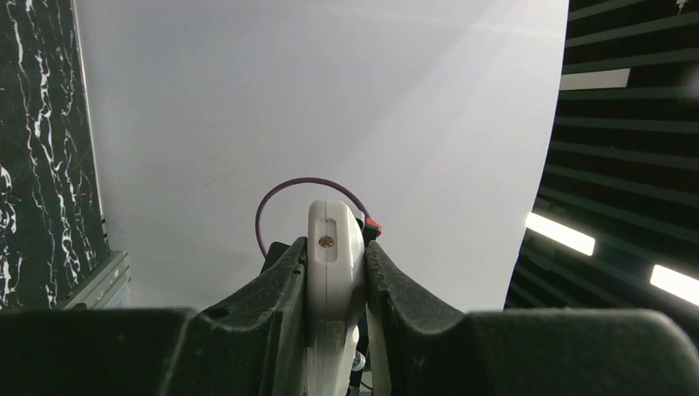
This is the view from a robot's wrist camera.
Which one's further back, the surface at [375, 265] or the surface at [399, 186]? The surface at [399, 186].
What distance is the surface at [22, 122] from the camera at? 437 mm.
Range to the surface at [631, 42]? 2060 mm.
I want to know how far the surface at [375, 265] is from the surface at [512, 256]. 908 mm.
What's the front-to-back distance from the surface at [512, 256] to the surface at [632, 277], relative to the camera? 1307 mm.
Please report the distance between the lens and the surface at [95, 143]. 671 mm.
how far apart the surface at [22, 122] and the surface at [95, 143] 245 mm.
